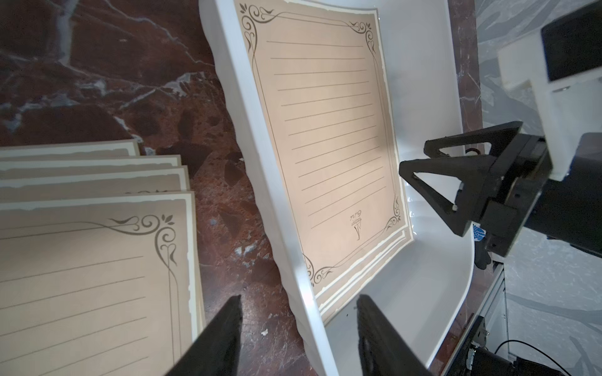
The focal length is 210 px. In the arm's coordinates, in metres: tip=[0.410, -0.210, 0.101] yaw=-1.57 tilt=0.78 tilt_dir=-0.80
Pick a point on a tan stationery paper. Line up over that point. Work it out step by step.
Tan stationery paper: pixel (314, 51)
Where the gripper would land: (236, 259)
Gap right in the picture ≈ 0.069 m
Gap up in the picture ≈ 0.175 m
Picture right, in the arm's axes = (cos(yaw), sin(yaw)) = (cos(-1.57), sin(-1.57)) = (0.001, -1.000)
Picture up, in the arm's axes = (-sin(yaw), cos(yaw)) = (1.000, 0.001)
Move = gap right × picture right + gap up × picture up = 0.069 × (0.001, -1.000) + 0.175 × (1.000, 0.001) = (0.175, -0.069) m
Goal = tip + move = (0.410, -0.210) + (0.175, -0.069) = (0.585, -0.279) m
Distance to move = √(0.175² + (-0.069)²) = 0.188 m
Lined up already (within 0.02 m)? 0.188 ≥ 0.02, so no
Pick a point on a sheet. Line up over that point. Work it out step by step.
Sheet: pixel (170, 179)
Where the gripper would land: (236, 259)
Gap right in the picture ≈ -0.046 m
Gap up in the picture ≈ 0.056 m
Picture right, in the arm's axes = (cos(yaw), sin(yaw)) = (cos(-1.57), sin(-1.57)) = (0.001, -1.000)
Picture up, in the arm's axes = (-sin(yaw), cos(yaw)) = (1.000, 0.001)
Move = gap right × picture right + gap up × picture up = -0.046 × (0.001, -1.000) + 0.056 × (1.000, 0.001) = (0.056, 0.046) m
Goal = tip + move = (0.410, -0.210) + (0.056, 0.046) = (0.466, -0.164) m
Distance to move = √(0.056² + 0.046²) = 0.072 m
Lined up already (within 0.02 m)? 0.072 ≥ 0.02, so no
